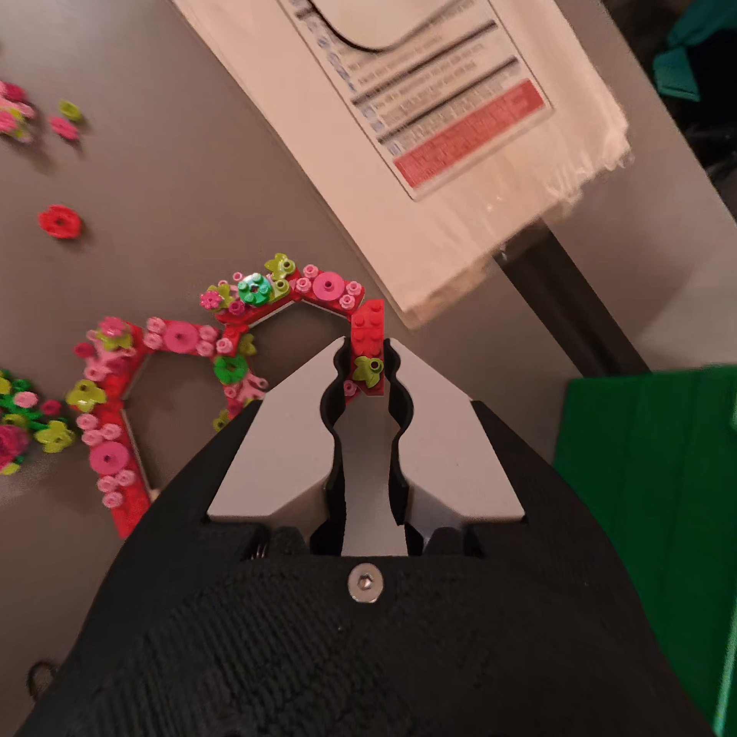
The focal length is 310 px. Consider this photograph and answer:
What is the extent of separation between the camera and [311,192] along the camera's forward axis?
182 mm

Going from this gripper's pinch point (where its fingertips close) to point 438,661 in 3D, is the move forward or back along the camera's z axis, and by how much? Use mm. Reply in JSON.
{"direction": "back", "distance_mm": 111}

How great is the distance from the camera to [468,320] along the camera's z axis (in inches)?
7.95

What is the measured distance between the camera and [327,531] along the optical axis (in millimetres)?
182

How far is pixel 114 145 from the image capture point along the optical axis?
16.2 centimetres

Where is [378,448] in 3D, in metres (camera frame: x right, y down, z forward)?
(0.006, 0.049, 0.190)

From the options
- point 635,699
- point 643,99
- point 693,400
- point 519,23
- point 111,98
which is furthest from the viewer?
point 643,99

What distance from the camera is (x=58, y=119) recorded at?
151mm

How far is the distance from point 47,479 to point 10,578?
0.163 feet

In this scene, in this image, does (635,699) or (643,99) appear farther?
(643,99)

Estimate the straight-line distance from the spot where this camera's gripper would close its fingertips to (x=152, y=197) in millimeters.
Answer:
140

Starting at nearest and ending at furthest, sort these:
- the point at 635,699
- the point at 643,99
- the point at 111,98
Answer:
the point at 635,699 < the point at 111,98 < the point at 643,99

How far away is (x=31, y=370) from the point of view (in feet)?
0.51

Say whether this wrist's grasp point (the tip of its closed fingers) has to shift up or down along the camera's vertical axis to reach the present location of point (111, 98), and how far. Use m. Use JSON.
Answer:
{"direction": "up", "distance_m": 0.128}

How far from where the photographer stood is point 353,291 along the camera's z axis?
0.498 ft

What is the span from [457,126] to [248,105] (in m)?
0.13

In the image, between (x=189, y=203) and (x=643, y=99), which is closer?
(x=189, y=203)

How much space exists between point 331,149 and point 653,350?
26.6 cm

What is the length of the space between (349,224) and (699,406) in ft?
0.63

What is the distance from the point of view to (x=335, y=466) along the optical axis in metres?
0.07

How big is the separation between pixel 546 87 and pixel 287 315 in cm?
23.6

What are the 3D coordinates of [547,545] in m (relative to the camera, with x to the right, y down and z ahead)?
(0.034, 0.034, 0.059)

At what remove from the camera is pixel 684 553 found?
12.7 cm

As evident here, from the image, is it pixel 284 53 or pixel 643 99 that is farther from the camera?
pixel 643 99

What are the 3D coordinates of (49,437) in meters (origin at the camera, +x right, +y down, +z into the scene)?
(-0.152, 0.033, 0.147)

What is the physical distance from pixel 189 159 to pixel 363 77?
115 mm

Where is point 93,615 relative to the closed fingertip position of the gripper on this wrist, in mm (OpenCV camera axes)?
(-44, 53, -103)
